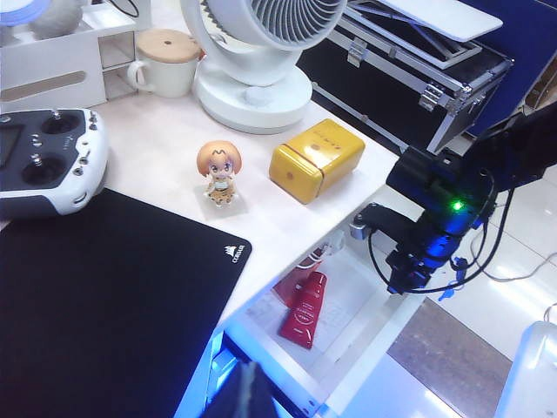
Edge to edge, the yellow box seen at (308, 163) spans 3.5in.
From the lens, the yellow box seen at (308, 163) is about 21.9in away.
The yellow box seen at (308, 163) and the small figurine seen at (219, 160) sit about 5.3in from each other.
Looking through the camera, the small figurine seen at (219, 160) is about 18.9in away.
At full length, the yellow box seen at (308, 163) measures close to 5.6in.
